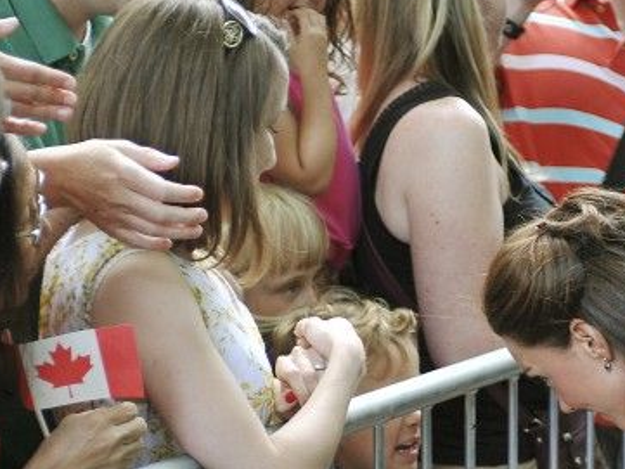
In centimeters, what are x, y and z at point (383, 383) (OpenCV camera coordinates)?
(12, 26, 394)

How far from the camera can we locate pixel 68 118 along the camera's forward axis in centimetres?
353

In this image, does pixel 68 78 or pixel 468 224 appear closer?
pixel 68 78

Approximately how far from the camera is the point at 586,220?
11.4 ft

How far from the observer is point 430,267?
14.1ft

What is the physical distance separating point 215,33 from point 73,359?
1.84ft

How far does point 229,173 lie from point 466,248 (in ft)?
3.29

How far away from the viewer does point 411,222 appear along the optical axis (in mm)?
4326

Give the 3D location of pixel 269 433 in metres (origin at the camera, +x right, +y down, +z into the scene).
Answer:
(-0.06, 0.29, 3.35)

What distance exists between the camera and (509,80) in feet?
17.2

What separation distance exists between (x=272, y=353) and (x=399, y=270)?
0.50 m

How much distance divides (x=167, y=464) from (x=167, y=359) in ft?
0.52

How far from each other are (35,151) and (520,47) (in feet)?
7.17

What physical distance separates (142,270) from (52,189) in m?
0.17

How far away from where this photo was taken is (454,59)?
176 inches

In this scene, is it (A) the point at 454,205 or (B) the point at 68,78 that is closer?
(B) the point at 68,78

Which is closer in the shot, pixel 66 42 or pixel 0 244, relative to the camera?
pixel 0 244

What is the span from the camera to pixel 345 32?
4643 millimetres

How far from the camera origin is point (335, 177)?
430 cm

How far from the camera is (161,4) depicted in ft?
11.1

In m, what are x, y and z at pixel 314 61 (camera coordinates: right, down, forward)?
(0.00, -0.32, 4.29)
